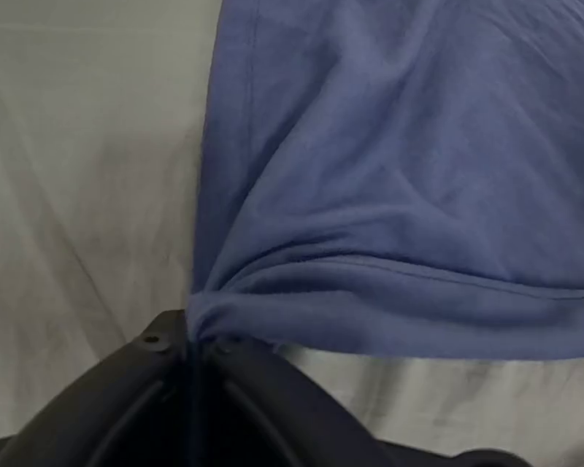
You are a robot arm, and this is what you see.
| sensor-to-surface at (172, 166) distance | 16 cm |
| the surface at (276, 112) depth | 17 cm |
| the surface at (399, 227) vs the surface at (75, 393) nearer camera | The surface at (75, 393) |
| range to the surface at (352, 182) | 17 cm |
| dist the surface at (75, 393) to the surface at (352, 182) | 13 cm |
